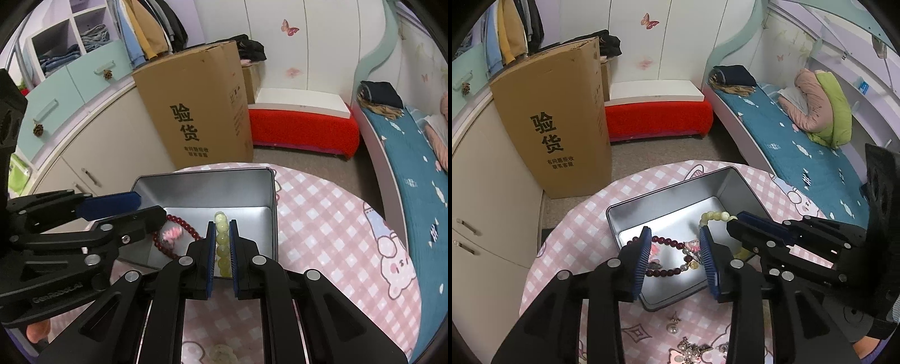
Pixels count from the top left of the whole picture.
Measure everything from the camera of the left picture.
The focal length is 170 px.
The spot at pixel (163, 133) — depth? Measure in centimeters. 92.5 centimeters or so.
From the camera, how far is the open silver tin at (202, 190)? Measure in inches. Depth: 7.3 inches.
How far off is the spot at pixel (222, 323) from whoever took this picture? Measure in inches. I'd estimate 5.1 inches.
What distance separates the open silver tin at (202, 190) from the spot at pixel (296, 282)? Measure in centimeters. Around 13.7 centimeters.
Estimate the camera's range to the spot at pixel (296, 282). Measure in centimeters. 6.7 centimeters, roughly.
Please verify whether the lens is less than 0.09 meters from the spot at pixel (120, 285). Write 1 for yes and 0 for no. 1
